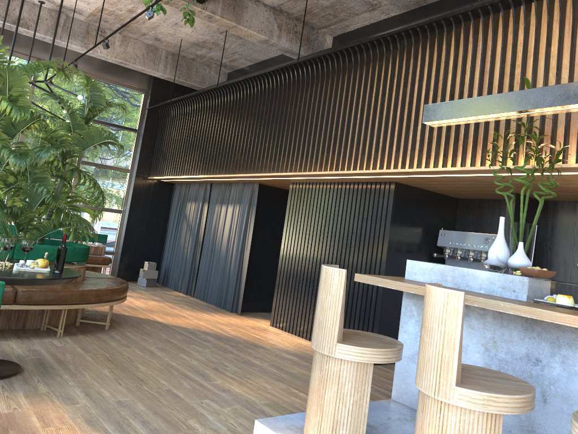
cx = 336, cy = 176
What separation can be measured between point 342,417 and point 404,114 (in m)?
3.19

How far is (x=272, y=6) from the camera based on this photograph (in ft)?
23.4

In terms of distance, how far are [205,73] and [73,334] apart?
6.22 meters

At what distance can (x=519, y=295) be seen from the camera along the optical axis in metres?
3.21

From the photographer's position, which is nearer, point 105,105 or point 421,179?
point 421,179

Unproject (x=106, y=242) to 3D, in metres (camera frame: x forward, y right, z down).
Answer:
(9.49, -4.36, 1.23)

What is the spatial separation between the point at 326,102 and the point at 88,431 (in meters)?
4.26

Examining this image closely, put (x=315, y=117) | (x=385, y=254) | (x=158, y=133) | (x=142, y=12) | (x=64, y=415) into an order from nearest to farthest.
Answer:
(x=64, y=415) < (x=142, y=12) < (x=385, y=254) < (x=315, y=117) < (x=158, y=133)

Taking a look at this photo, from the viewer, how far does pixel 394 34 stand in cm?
523

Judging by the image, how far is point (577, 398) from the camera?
2.84 meters

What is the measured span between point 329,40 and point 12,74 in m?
4.32

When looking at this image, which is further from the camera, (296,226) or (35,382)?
(296,226)

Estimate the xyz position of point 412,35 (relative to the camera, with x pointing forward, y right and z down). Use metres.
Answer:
(5.10, 0.77, -1.44)

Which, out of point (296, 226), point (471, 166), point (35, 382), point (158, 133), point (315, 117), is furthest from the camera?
point (158, 133)

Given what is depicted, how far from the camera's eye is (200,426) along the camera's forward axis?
10.4ft

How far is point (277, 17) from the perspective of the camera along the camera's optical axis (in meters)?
7.21

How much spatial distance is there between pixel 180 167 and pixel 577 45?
7.00m

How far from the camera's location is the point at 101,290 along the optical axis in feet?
17.1

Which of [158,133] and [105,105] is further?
[158,133]

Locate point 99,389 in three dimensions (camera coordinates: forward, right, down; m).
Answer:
(3.60, -1.71, 1.53)

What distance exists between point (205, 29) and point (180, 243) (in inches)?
155

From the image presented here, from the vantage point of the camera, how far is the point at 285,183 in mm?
7534

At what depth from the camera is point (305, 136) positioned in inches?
250
